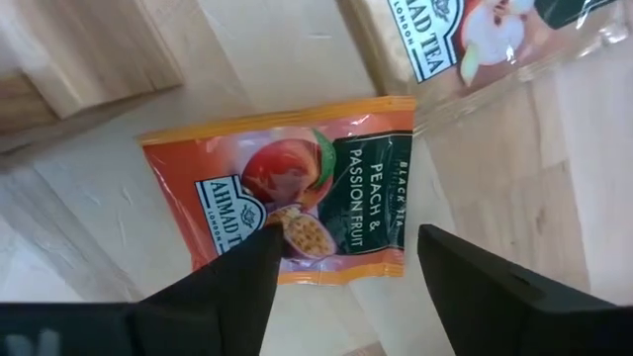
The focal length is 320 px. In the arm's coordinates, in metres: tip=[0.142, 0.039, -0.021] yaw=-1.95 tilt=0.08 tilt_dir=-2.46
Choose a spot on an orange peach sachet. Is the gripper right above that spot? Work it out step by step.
Orange peach sachet: at (296, 202)
Going straight down, the gripper lands at: (348, 233)
Offset right in the image ≈ -0.018 m
Offset up in the image ≈ 0.018 m
Image right, in the arm's axes = (cos(yaw), sin(yaw)) = (cos(-1.95), sin(-1.95)) = (-0.370, -0.929)
Image up, in the arm's axes = (-sin(yaw), cos(yaw)) = (0.929, -0.370)
Move = offset right × image right + offset up × image up = -0.018 × (-0.370, -0.929) + 0.018 × (0.929, -0.370) = (0.023, 0.010) m
Target = tip + move = (0.142, 0.039) + (0.023, 0.010) = (0.165, 0.049) m
Distance to move = √(0.023² + 0.010²) = 0.025 m
Lined up (within 0.02 m)? 0.025 ≥ 0.02, so no
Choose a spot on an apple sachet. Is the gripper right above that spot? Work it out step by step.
Apple sachet: at (496, 29)
Going straight down, the gripper lands at: (348, 233)
Offset right in the image ≈ 0.033 m
Offset up in the image ≈ 0.063 m
Image right, in the arm's axes = (cos(yaw), sin(yaw)) = (cos(-1.95), sin(-1.95)) = (-0.370, -0.929)
Image up, in the arm's axes = (-sin(yaw), cos(yaw)) = (0.929, -0.370)
Move = offset right × image right + offset up × image up = 0.033 × (-0.370, -0.929) + 0.063 × (0.929, -0.370) = (0.046, -0.054) m
Target = tip + move = (0.142, 0.039) + (0.046, -0.054) = (0.188, -0.015) m
Distance to move = √(0.046² + (-0.054)²) = 0.071 m
Lined up (within 0.02 m)? 0.071 ≥ 0.02, so no
